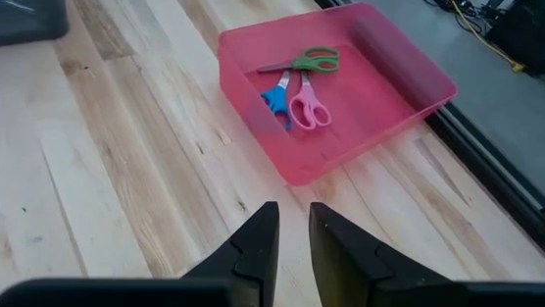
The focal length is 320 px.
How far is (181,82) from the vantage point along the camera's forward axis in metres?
0.389

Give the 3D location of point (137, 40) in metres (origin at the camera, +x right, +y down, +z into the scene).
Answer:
(-0.174, -0.145, 0.407)

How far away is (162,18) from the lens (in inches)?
17.36

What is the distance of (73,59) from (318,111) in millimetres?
300

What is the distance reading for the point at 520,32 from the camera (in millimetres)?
2350

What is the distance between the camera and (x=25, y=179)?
0.282m

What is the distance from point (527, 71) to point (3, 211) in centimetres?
306.9

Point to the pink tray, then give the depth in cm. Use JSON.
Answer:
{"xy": [381, 71], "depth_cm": 48.5}

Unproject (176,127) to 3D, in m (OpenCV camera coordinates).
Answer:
(-0.107, -0.028, 0.353)

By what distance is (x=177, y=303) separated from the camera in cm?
3.5

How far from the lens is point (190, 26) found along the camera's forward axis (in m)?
0.446

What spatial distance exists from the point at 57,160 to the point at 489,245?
0.483m

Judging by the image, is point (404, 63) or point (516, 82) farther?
point (516, 82)

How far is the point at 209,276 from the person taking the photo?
59mm

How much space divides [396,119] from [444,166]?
0.088m

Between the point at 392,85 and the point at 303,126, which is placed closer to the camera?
the point at 303,126

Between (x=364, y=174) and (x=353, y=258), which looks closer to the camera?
(x=353, y=258)

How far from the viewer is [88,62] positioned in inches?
14.55
